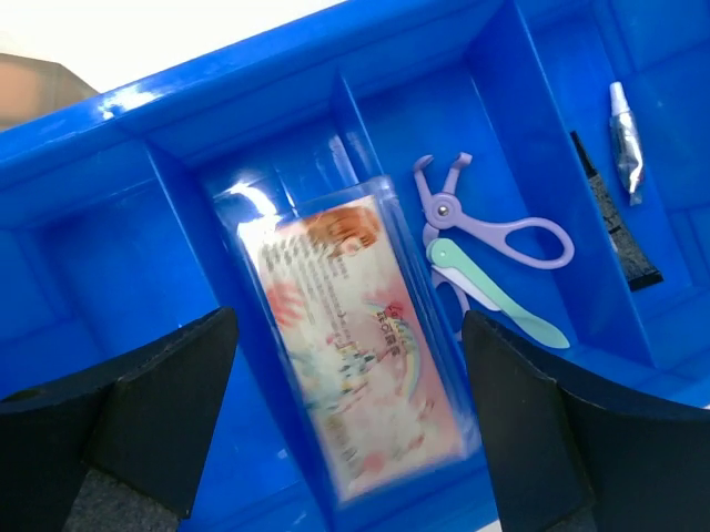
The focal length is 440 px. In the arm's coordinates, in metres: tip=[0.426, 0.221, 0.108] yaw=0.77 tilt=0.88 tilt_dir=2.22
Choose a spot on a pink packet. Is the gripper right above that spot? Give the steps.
Pink packet: pixel (375, 399)
Spot straight below the gripper: (342, 310)
Offset right in the image ≈ 0.014 m
Offset up in the image ≈ -0.036 m
Image right, in the arm's axes = (cos(yaw), sin(yaw)) = (cos(0.77), sin(0.77)) = (0.718, 0.696)
Image up, in the arm's axes = (-sin(yaw), cos(yaw)) = (-0.696, 0.718)
Move = offset right × image right + offset up × image up = 0.014 × (0.718, 0.696) + (-0.036) × (-0.696, 0.718) = (0.035, -0.016) m
Target = tip + move = (0.426, 0.221) + (0.035, -0.016) = (0.461, 0.205) m
Length of the move = √(0.035² + (-0.016)²) = 0.038 m
Lined up (within 0.02 m)? 0.038 ≥ 0.02, so no
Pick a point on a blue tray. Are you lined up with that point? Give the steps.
Blue tray: pixel (331, 100)
Spot straight below the gripper: (342, 310)
Offset right in the image ≈ -0.002 m
Offset up in the image ≈ 0.098 m
Image right, in the arm's axes = (cos(yaw), sin(yaw)) = (cos(0.77), sin(0.77)) = (0.718, 0.696)
Image up, in the arm's axes = (-sin(yaw), cos(yaw)) = (-0.696, 0.718)
Move = offset right × image right + offset up × image up = -0.002 × (0.718, 0.696) + 0.098 × (-0.696, 0.718) = (-0.070, 0.069) m
Target = tip + move = (0.426, 0.221) + (-0.070, 0.069) = (0.356, 0.290) m
Length of the move = √((-0.070)² + 0.069²) = 0.098 m
Lined up (within 0.02 m)? 0.098 ≥ 0.02, so no
